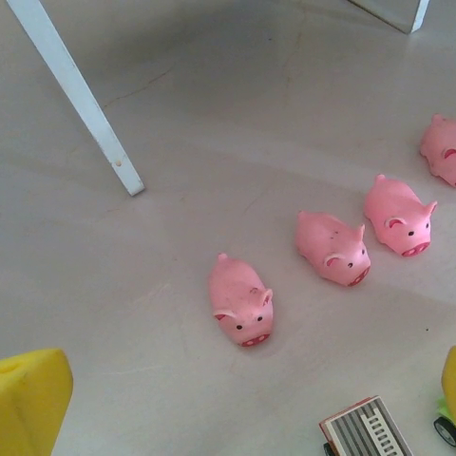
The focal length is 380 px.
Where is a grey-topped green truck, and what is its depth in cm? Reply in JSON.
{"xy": [366, 432], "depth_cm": 14.8}
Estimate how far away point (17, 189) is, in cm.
27.9
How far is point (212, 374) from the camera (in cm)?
19.9
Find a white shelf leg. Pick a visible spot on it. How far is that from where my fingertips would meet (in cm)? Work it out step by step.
Where the fingertips would meet: at (255, 366), depth ≈ 9.4 cm
White shelf leg: at (78, 95), depth ≈ 19.5 cm
Ahead = object depth - fingertip depth = 19.5 - 9.4 = 10.1 cm
Right of the fingertips ≈ -9.1 cm
Down from the fingertips ≈ -10.4 cm
Straight-line distance = √(ahead² + right² + down²) = √(10.1² + (-9.1)² + (-10.4)²) = 17.1 cm
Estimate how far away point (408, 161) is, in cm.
26.0
